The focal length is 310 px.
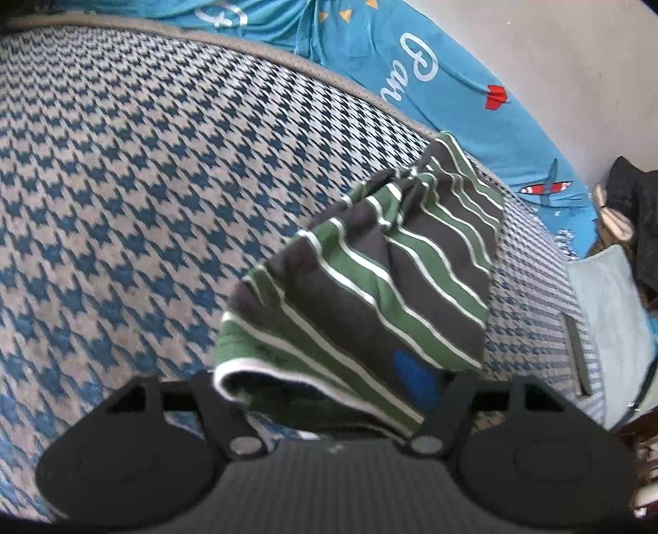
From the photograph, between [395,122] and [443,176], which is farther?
[395,122]

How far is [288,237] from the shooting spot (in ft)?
0.688

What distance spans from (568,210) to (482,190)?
50.3cm

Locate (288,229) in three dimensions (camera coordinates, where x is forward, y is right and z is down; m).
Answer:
(0.212, -0.034, -0.038)

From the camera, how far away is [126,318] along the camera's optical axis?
0.127 m

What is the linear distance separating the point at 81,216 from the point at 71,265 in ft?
0.111

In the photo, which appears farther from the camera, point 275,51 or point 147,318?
point 275,51

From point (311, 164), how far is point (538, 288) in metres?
0.414

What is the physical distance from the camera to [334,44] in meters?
0.330

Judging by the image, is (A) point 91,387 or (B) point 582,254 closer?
(A) point 91,387

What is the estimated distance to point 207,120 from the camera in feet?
0.703

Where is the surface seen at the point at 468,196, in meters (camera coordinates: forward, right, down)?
(0.373, 0.177, -0.115)

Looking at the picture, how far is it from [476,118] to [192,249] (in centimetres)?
51.5

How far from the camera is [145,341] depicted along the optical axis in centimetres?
12.9

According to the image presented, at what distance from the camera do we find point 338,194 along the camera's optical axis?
0.261m

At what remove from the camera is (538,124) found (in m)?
0.486

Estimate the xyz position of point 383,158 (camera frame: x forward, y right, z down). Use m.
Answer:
(0.324, 0.054, -0.140)

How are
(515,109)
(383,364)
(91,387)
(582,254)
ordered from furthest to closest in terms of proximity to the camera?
(582,254) > (515,109) > (383,364) > (91,387)

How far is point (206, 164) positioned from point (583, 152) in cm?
91.8

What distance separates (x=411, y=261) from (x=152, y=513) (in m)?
0.246

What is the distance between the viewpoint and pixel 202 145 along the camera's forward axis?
7.97 inches

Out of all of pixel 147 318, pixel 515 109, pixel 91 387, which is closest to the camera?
pixel 91 387

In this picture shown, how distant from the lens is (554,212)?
2.154ft
